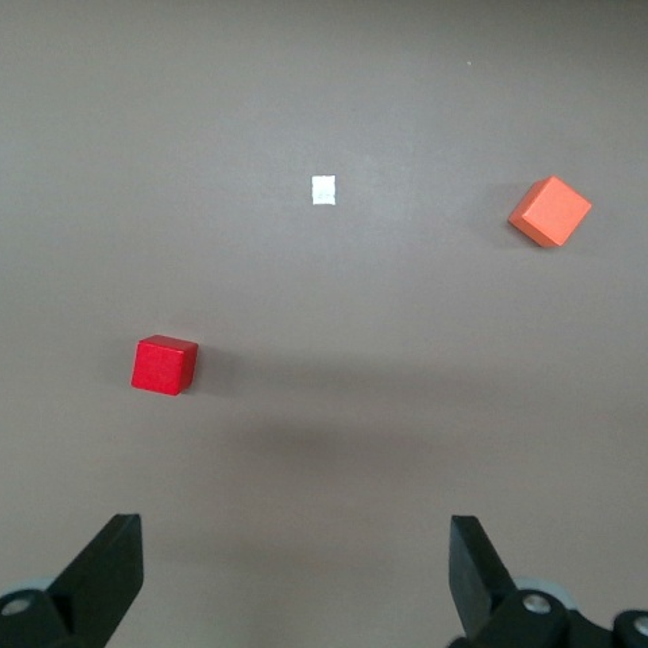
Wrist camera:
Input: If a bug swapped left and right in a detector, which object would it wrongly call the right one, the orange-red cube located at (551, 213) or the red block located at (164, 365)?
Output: The red block
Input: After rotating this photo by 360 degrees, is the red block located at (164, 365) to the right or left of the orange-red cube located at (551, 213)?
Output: Left
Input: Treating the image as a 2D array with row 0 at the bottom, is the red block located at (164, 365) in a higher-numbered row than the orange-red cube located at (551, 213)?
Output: No
